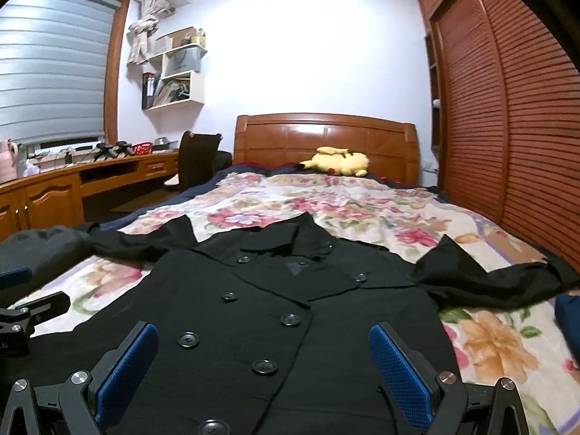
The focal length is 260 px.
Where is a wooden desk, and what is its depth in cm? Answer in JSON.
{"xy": [61, 187], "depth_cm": 83.8}
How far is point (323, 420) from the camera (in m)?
0.14
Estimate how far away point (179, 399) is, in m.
0.15
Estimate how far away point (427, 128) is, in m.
1.41
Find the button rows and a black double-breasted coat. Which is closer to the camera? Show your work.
Button rows: pixel (265, 367), depth ≈ 18.3 cm
Black double-breasted coat: pixel (265, 321), depth ≈ 24.6 cm
Compare the depths: 18.3 < 24.6
Closer to the camera: button rows
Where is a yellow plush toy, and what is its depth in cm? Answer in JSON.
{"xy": [340, 160], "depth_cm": 144.6}
